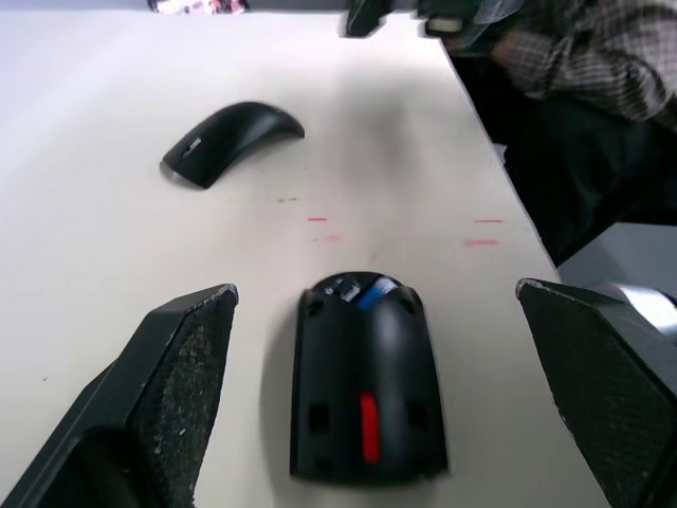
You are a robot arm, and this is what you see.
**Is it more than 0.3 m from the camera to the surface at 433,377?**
no

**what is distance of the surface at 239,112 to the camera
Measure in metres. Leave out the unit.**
0.331

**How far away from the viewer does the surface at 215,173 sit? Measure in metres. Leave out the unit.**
0.307

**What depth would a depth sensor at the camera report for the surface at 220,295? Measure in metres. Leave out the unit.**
0.092

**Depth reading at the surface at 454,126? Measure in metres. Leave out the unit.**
0.361

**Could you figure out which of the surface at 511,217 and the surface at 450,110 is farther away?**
surface at 450,110

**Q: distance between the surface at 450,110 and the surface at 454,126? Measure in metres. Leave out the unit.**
0.033

